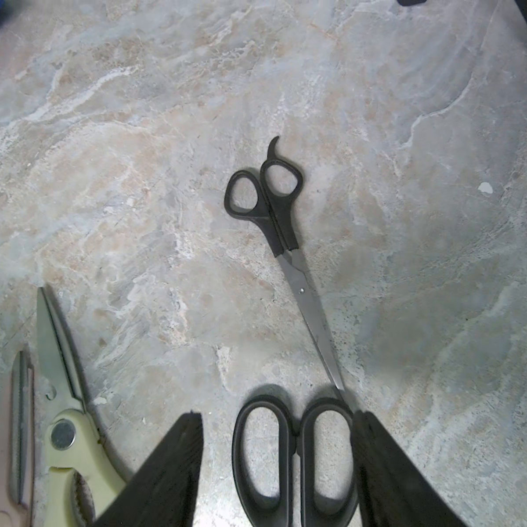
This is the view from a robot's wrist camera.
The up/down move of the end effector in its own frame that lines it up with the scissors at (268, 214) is 0.027 metres up.
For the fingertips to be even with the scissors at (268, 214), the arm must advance 0.121 metres.
